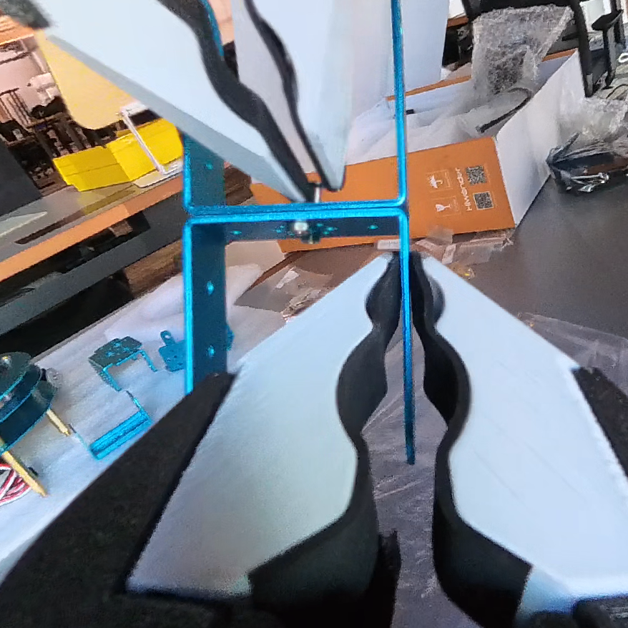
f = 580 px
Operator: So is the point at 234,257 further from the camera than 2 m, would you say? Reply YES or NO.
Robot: NO
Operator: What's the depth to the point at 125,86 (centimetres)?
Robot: 12.4 cm
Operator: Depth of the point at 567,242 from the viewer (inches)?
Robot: 17.3 in
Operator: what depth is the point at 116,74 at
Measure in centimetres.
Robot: 12.1 cm
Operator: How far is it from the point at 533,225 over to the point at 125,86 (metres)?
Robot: 0.438 m
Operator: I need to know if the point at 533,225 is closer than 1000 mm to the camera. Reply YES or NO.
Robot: YES
